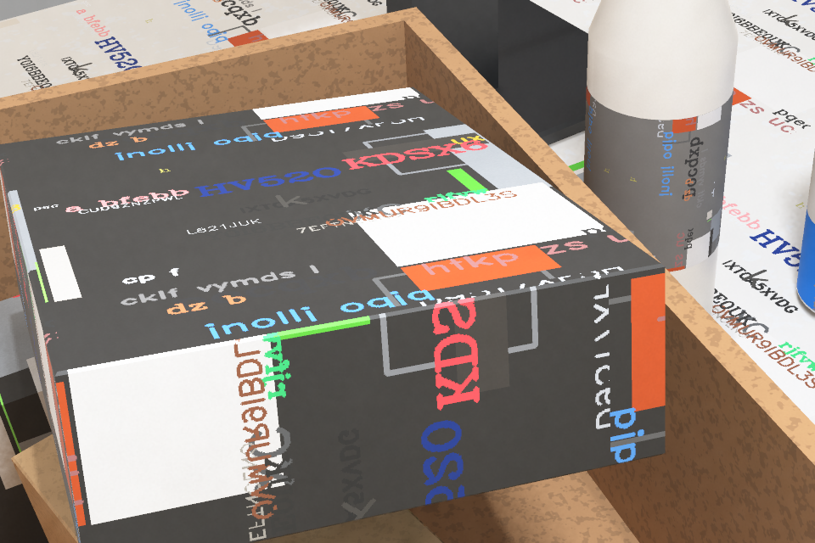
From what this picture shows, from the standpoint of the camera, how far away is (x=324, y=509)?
15.67 inches

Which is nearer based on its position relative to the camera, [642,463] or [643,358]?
[643,358]

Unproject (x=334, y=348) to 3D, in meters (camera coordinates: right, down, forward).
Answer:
(-0.018, 0.019, 0.384)

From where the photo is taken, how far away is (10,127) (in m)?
0.64

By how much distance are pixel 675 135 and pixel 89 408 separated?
0.32 m

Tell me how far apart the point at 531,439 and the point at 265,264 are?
0.285 feet

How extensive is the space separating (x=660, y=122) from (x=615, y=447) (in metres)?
0.22

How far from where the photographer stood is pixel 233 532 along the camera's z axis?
1.286 feet

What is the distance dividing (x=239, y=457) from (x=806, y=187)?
472mm

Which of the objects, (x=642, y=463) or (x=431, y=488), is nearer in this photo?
(x=431, y=488)

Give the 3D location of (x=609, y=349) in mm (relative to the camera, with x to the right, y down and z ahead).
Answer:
(54, 21, 409)

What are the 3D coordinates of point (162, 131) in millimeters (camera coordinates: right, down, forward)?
(-89, -51, 558)

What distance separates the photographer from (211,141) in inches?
21.31

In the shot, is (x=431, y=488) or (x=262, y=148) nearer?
(x=431, y=488)

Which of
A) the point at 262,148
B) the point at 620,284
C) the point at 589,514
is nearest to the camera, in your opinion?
the point at 620,284

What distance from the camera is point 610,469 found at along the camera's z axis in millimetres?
586

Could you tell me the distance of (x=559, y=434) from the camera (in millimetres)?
413

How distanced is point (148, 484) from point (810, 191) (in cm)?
38.8

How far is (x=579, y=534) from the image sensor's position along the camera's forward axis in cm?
58.3

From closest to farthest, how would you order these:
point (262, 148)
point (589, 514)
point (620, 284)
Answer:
point (620, 284), point (262, 148), point (589, 514)

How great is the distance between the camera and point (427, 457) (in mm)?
403

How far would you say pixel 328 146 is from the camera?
0.53 m
